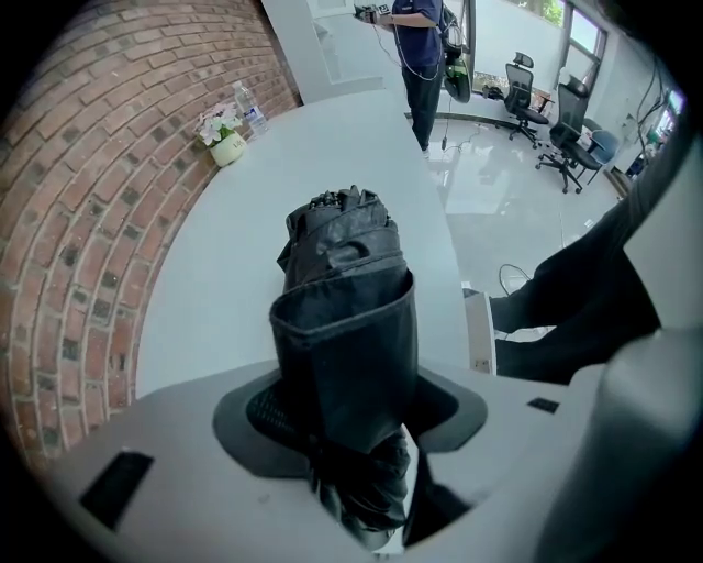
Check which of the point at <435, 318> and the small flower pot @ <225, 143> is farther from the camera.
=> The small flower pot @ <225, 143>.
How far away does the point at <321, 150> sit from the point where this was shot?
=> 0.29 m.
Tell me the distance between the small flower pot @ <225, 143> and the point at <435, 318>.
=> 0.68 m.
Is the point at <476, 275> more distant from the camera than 2 m?
=> No.
Which is nearest the camera out of the point at <452, 268> and the point at <448, 211>?
=> The point at <452, 268>.
Does the point at <285, 181> fall at a range of less than 0.7 m from the camera?
=> Yes.
distance camera the point at <212, 335>
=> 0.17 m.
